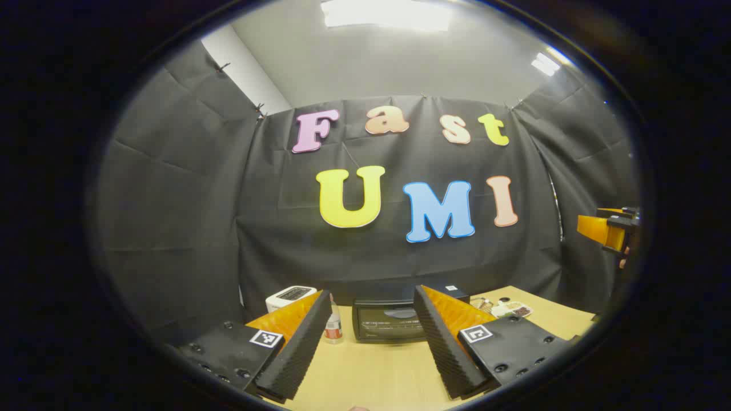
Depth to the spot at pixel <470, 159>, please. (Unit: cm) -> 88.7 centimeters
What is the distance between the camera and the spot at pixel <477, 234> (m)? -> 0.799 meters
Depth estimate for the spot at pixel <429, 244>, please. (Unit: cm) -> 81.6 centimeters
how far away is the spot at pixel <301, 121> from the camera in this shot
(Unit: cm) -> 105.3 centimeters
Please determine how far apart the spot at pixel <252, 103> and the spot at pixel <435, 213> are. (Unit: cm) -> 159.5 centimeters
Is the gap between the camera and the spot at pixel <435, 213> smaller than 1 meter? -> Yes
